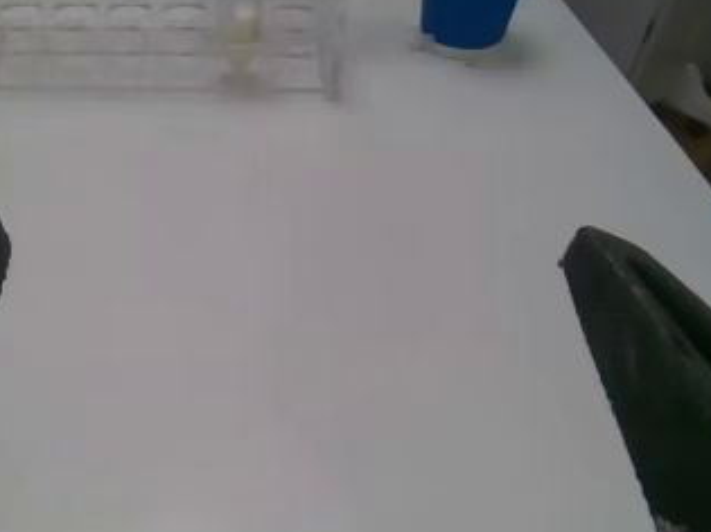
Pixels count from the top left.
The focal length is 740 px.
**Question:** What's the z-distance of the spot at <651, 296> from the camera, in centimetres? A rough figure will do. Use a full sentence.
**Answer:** Relative to the camera, the spot at <651, 296> sits at a depth of 11cm.

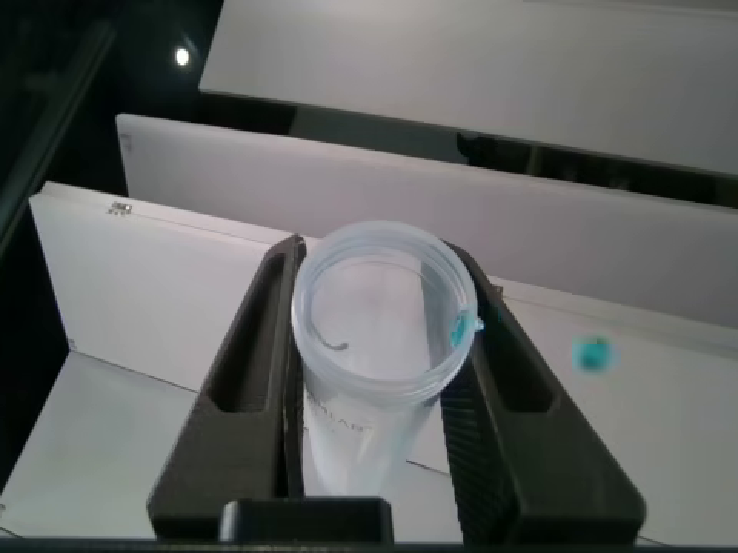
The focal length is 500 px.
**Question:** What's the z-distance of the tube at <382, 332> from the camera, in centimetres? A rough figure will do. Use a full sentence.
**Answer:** Relative to the camera, the tube at <382, 332> sits at a depth of 10cm.

